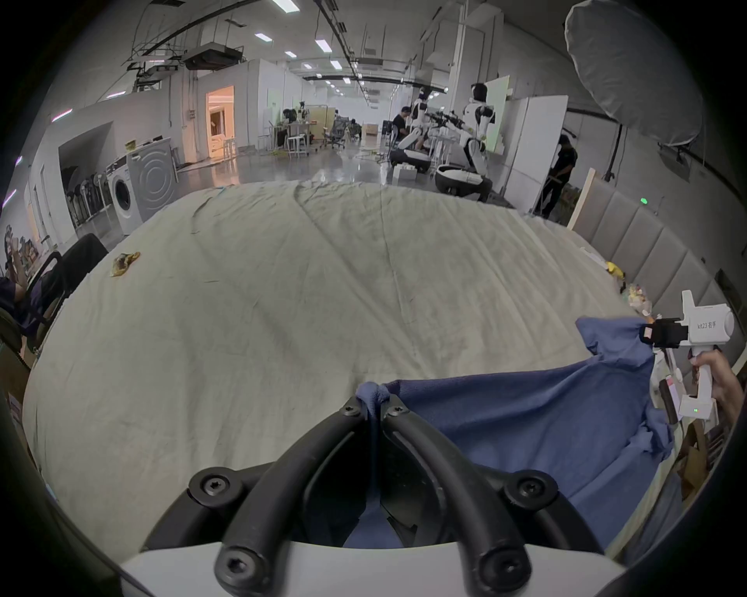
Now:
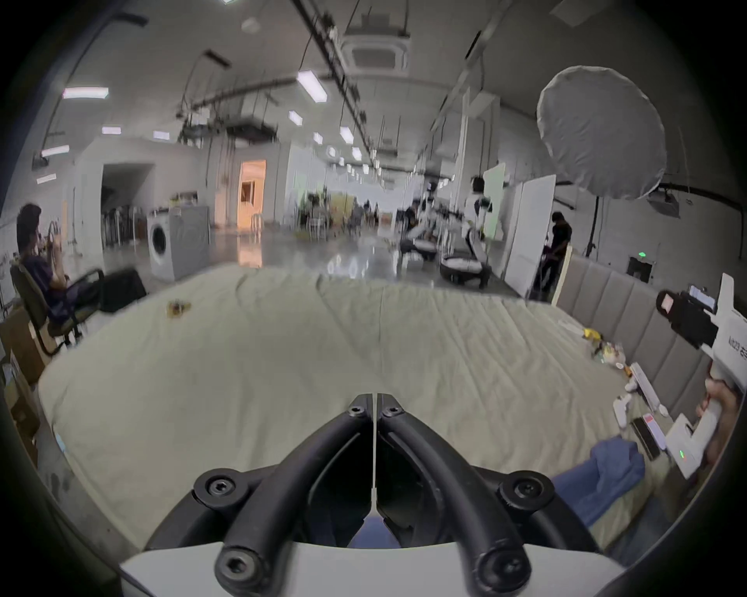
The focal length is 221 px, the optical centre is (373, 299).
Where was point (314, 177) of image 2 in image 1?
[289, 93]
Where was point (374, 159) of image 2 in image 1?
[356, 70]
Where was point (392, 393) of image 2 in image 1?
[423, 346]
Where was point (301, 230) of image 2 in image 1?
[279, 149]
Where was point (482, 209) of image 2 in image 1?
[484, 118]
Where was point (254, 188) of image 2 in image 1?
[224, 116]
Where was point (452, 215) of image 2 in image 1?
[450, 121]
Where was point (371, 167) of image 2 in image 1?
[353, 78]
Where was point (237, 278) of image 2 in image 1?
[198, 204]
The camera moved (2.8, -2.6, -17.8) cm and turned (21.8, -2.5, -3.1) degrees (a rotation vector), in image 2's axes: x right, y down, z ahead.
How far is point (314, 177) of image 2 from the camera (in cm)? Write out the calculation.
Match in image 1: (289, 93)
Lens distortion: too large to triangulate
Estimated depth: about 623.0 cm
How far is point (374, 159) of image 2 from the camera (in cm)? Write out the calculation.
Match in image 1: (356, 70)
Lens distortion: too large to triangulate
Estimated depth: about 647.6 cm
